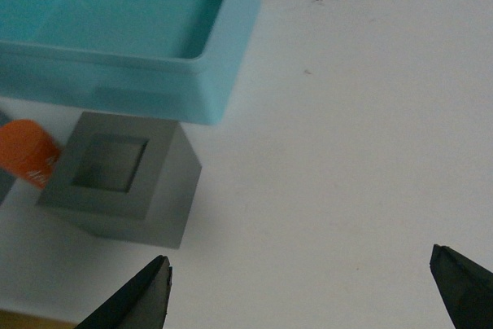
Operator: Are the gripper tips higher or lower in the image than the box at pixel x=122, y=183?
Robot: lower
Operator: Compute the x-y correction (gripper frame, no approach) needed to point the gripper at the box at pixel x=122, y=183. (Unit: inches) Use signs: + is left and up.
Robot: [4.7, -2.3]
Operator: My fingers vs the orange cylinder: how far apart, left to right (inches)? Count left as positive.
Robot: 8.0
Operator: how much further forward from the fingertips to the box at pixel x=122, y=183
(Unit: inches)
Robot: 5.9
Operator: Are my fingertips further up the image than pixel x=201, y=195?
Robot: no
